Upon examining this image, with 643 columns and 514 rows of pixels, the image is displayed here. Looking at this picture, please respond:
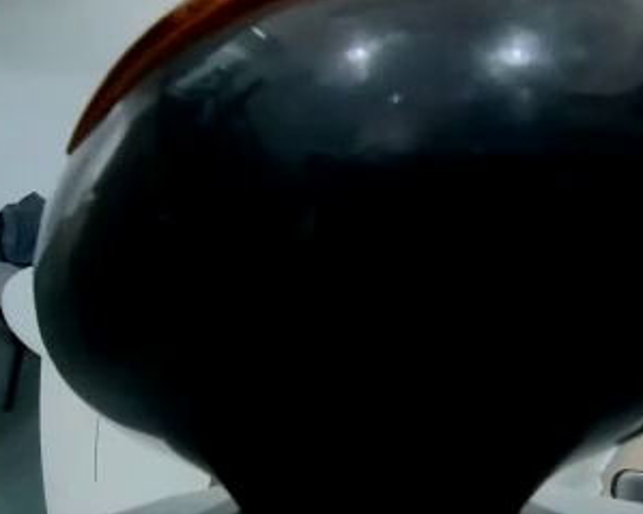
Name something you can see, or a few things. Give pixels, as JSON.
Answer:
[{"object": "hair dryer", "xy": [476, 205]}]

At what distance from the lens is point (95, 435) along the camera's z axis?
0.419 meters

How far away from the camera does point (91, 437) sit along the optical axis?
1.380ft

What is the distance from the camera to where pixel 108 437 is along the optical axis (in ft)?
1.386

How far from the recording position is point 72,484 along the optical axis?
430 millimetres
